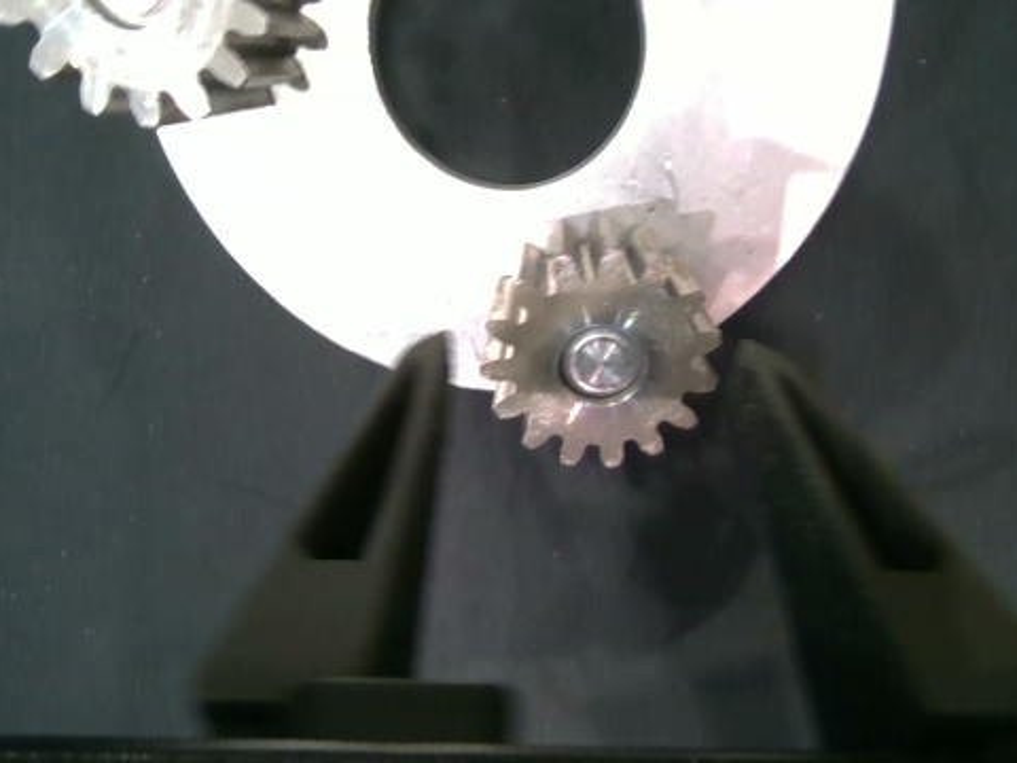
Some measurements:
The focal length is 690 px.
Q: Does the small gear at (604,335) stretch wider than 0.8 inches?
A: Yes.
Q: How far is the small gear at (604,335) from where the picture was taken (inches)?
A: Roughly 4.7 inches.
